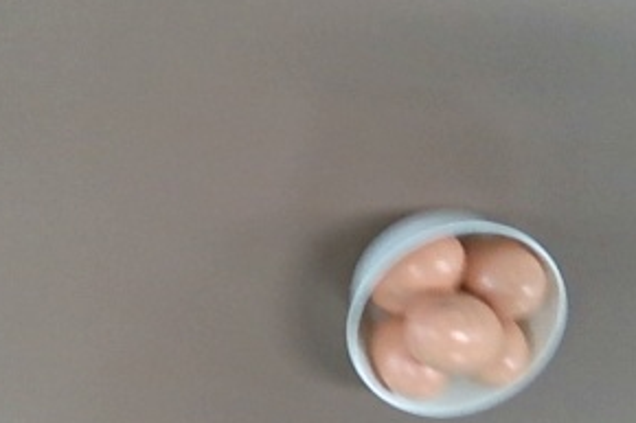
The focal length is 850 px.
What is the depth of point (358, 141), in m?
0.448
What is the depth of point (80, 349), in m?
0.492
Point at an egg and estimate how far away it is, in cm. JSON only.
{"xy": [433, 270], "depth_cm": 44.1}
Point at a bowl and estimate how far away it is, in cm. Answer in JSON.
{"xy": [466, 397], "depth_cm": 49.0}
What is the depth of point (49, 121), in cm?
42.5
